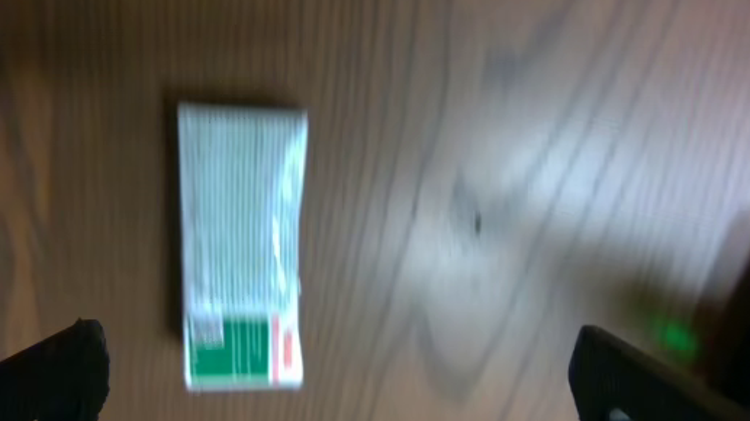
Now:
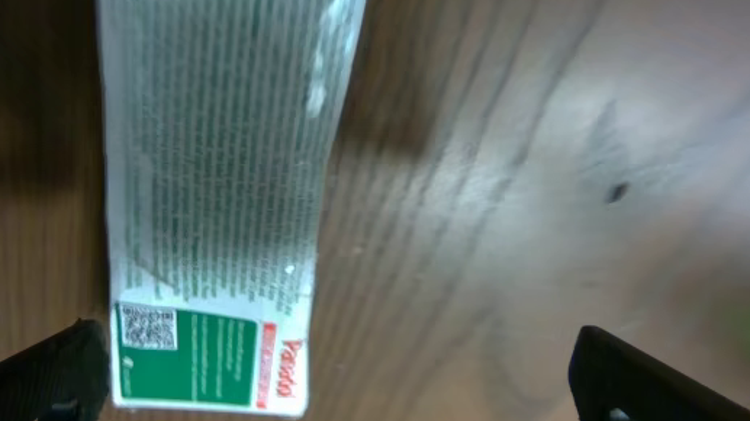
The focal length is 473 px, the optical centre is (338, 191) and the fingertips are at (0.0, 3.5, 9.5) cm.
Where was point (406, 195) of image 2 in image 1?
[350, 238]
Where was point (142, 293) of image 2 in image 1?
[203, 305]
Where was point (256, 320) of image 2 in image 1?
[267, 313]
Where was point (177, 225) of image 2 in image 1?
[222, 261]
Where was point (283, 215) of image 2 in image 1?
[278, 252]
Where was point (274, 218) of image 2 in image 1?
[273, 254]
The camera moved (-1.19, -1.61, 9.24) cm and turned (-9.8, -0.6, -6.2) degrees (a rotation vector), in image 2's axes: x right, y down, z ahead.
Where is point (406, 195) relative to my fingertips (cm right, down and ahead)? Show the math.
Match in image 1: (350, 238)
Lens distortion: small
With the camera's turn undone = (350, 238) rotated by (9.8, 0.6, 6.2) degrees = (354, 158)
Disparity in x = 354 - 406 = -52 px
Pixels from centre = 354 - 338 = 16 px
Depth = (focal length · move right - pixels from centre · move ahead) / disparity = (473 · (-1.19) - 16 · 9.24) / (-52) = (-562.87 - 147.84) / (-52) = -710.71 / (-52) = 13.7 cm
Right of the camera = (x - centre x) · depth / focal length = (406 - 338) · 13.7 / 473 = 2.0 cm
Down from the camera = (y - centre y) · depth / focal length = (195 - 191) · 13.7 / 473 = 0.1 cm
From the fingertips = (right, down, depth) - fingertips = (2.0, 0.1, 13.7) - (0.0, 3.5, 9.5) = (2.0, -3.4, 4.2) cm
Between the fingers? no
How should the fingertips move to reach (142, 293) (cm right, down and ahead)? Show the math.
Match in image 1: (203, 305)
Lens distortion: small
With the camera's turn undone = (203, 305) rotated by (9.8, 0.6, 6.2) degrees = (205, 208)
Disparity in y = 208 - 293 = -85 px
Pixels from centre = 208 - 191 = 17 px
Depth = (focal length · move down - pixels from centre · move ahead) / disparity = (473 · (-1.61) - 17 · 9.24) / (-85) = (-761.53 - 157.08) / (-85) = -918.61 / (-85) = 10.8 cm
Right of the camera = (x - centre x) · depth / focal length = (142 - 338) · 10.8 / 473 = -4.5 cm
Down from the camera = (y - centre y) · depth / focal length = (293 - 191) · 10.8 / 473 = 2.3 cm
From the fingertips = (right, down, depth) - fingertips = (-4.5, 2.3, 10.8) - (0.0, 3.5, 9.5) = (-4.5, -1.2, 1.3) cm
Between the fingers? no
